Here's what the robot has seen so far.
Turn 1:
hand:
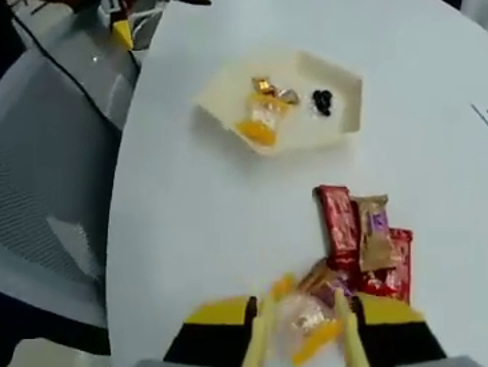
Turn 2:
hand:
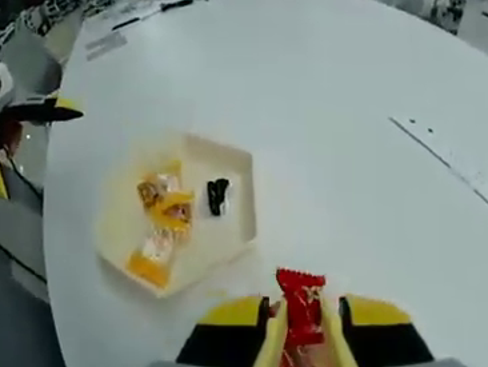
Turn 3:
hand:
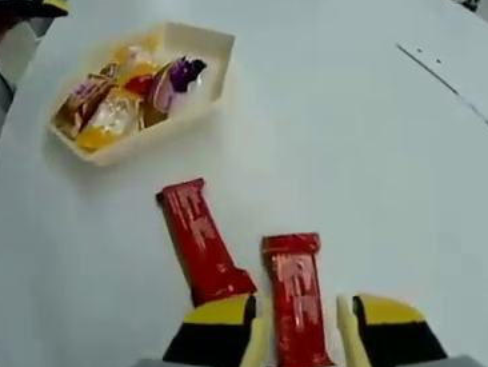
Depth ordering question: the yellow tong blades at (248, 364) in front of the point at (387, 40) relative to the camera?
Yes
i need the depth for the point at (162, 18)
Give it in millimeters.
406 millimetres
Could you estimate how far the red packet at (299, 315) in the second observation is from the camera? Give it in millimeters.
115 millimetres
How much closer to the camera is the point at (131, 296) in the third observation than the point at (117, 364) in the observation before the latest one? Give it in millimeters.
71 millimetres
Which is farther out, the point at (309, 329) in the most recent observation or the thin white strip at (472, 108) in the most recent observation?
The thin white strip at (472, 108) in the most recent observation
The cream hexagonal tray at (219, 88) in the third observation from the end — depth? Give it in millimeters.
359 millimetres
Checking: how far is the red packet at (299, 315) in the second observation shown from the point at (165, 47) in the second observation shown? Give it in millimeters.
755 millimetres
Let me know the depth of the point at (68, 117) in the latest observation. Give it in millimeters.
229 millimetres
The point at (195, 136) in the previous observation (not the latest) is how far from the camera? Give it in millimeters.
376 millimetres
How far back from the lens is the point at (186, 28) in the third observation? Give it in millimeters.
300 millimetres
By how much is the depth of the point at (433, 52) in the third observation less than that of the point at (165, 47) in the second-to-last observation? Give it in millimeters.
354 millimetres
